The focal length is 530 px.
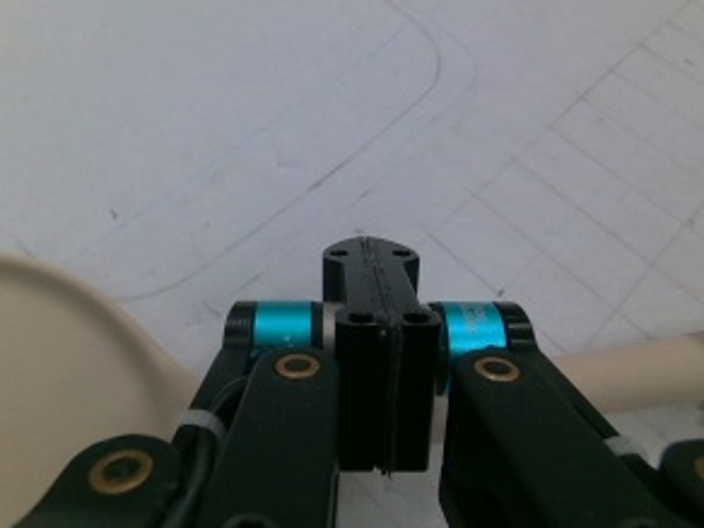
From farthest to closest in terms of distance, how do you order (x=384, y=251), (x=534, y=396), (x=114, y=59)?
(x=114, y=59) > (x=384, y=251) > (x=534, y=396)

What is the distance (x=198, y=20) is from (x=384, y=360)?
14.7 centimetres

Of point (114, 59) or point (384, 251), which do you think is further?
point (114, 59)

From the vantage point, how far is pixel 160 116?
0.494ft

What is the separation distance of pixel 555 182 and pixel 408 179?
0.04 m

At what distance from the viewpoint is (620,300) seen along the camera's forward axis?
0.14 metres

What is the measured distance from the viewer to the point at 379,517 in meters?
0.11

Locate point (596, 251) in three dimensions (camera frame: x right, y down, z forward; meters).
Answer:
(0.066, -0.003, 0.147)

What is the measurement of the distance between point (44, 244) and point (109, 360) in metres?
0.04

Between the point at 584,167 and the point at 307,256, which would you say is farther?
the point at 584,167

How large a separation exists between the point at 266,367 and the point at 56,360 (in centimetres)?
7.5

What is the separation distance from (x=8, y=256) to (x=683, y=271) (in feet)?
0.58

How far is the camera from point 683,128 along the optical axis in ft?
0.57

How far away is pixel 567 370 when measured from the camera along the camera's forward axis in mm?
113

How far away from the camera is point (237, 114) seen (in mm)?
154

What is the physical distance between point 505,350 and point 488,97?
0.12m

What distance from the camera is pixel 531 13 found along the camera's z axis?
0.631 ft

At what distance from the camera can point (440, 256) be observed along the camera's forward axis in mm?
140

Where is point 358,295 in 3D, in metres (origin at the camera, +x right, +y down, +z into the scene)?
(0.001, 0.005, 0.081)

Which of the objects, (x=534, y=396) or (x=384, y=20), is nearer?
(x=534, y=396)

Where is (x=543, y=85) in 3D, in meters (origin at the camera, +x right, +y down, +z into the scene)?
(0.063, -0.059, 0.175)

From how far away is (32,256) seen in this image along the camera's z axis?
12.5 cm

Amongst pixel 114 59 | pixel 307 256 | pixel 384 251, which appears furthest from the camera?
pixel 114 59
